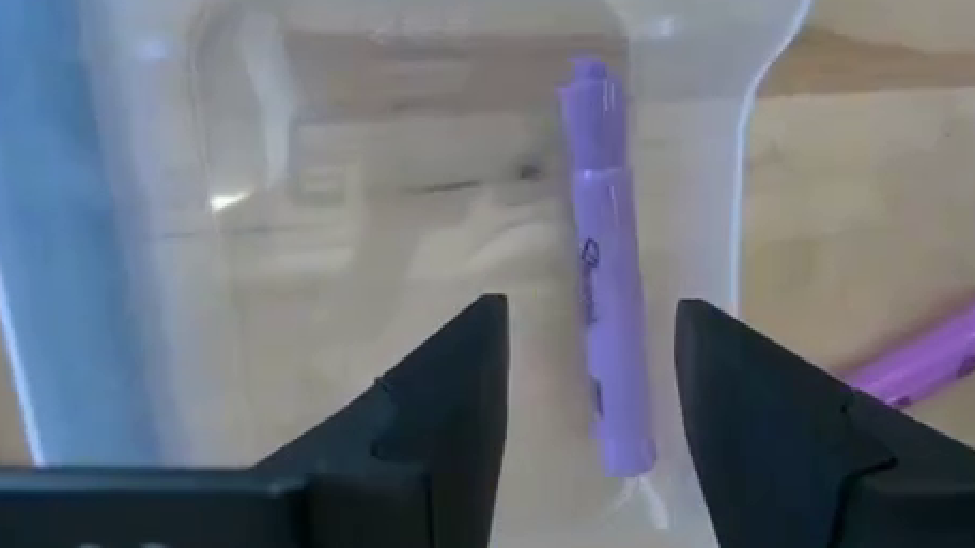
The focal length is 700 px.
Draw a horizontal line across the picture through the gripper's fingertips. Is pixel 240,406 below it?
yes
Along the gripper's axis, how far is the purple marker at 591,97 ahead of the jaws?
9.0 cm
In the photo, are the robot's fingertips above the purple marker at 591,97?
no
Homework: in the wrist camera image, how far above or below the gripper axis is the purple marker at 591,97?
up by 2.1 cm
